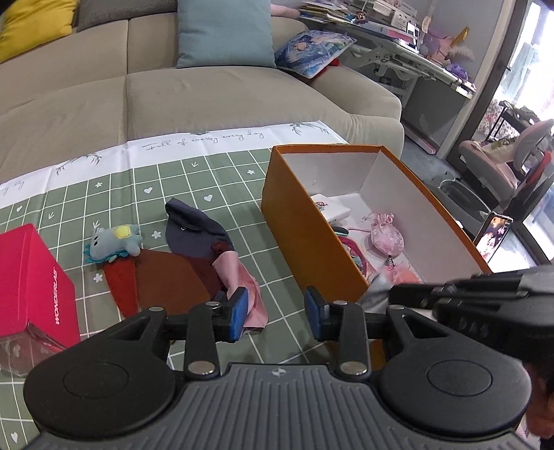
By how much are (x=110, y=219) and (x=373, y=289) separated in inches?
14.44

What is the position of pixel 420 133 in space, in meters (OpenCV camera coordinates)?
(1.249, -0.852, 1.888)

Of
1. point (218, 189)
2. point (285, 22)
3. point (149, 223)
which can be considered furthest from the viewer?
point (285, 22)

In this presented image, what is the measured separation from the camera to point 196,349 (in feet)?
0.214

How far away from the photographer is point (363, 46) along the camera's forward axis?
1211 millimetres

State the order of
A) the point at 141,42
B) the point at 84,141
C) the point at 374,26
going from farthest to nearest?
the point at 374,26 > the point at 141,42 > the point at 84,141

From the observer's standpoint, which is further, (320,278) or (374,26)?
(374,26)

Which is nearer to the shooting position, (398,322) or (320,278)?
(398,322)

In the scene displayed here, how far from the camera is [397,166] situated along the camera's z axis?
379 mm

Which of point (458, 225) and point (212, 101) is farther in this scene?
point (212, 101)

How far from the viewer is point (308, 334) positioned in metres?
0.284

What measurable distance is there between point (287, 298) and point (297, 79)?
95.8cm

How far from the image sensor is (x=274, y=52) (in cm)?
104.3

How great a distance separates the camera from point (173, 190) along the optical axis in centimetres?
39.9

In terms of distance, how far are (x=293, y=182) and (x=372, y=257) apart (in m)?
0.184

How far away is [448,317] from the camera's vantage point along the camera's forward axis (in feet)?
0.370

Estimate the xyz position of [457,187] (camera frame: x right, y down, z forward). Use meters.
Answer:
(1.170, -0.282, 1.362)

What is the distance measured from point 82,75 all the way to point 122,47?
0.683 ft

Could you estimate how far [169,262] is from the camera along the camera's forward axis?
0.995ft

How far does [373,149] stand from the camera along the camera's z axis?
39.8cm

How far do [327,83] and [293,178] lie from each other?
882mm

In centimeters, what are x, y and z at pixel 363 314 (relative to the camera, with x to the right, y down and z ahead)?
(3.1, 3.1, 8.7)

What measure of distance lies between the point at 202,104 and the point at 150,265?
1.677ft
